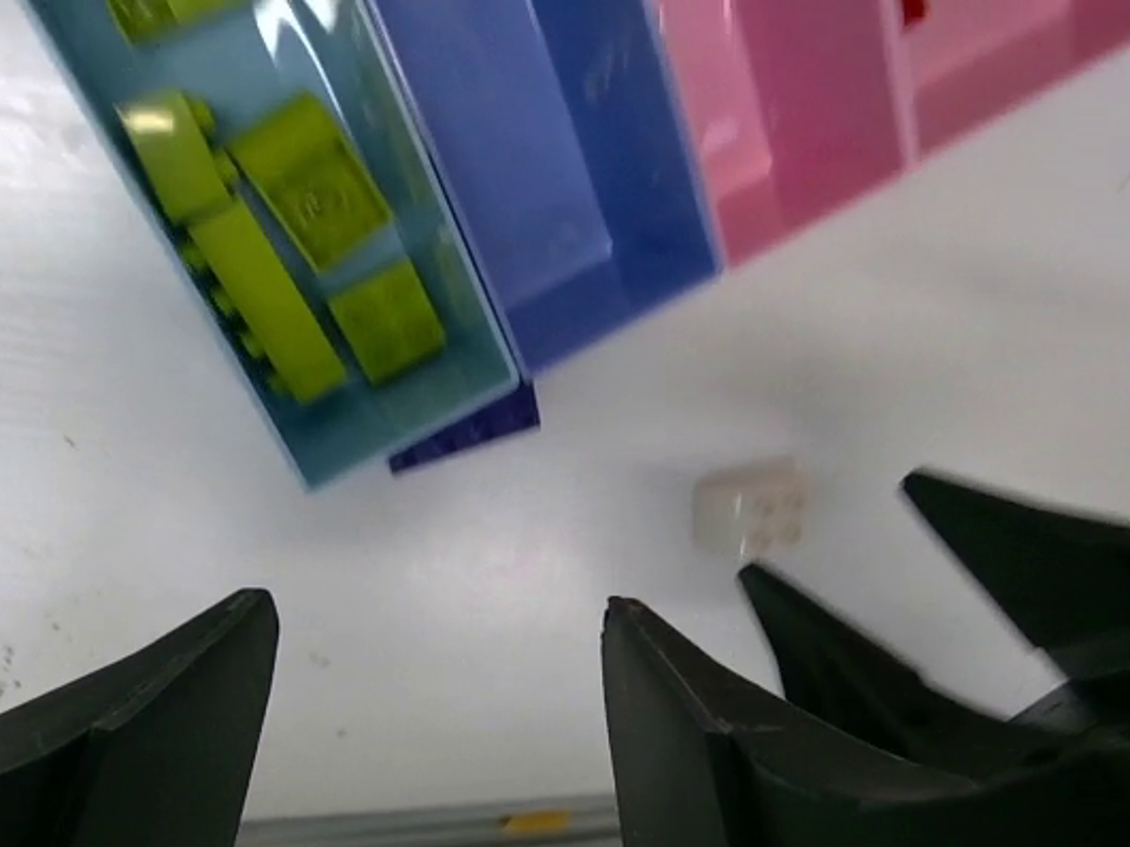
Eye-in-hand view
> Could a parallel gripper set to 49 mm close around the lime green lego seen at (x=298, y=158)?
yes
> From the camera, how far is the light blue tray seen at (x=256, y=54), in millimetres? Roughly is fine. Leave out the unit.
262
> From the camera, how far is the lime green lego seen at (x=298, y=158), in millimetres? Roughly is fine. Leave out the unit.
257
